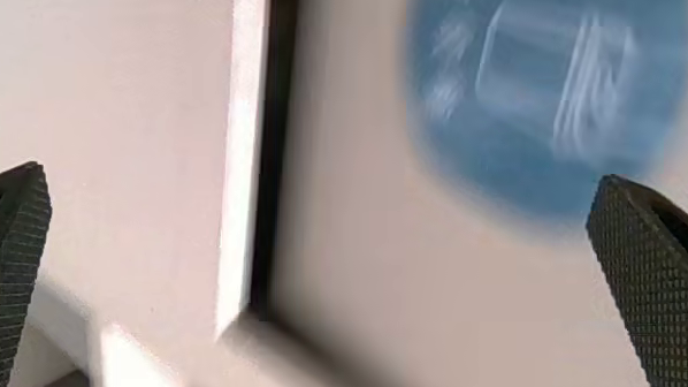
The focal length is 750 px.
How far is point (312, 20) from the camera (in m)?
0.246
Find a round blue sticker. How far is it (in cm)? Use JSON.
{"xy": [552, 8], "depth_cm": 18.7}
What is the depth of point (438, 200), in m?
0.236
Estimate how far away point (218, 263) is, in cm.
31.4
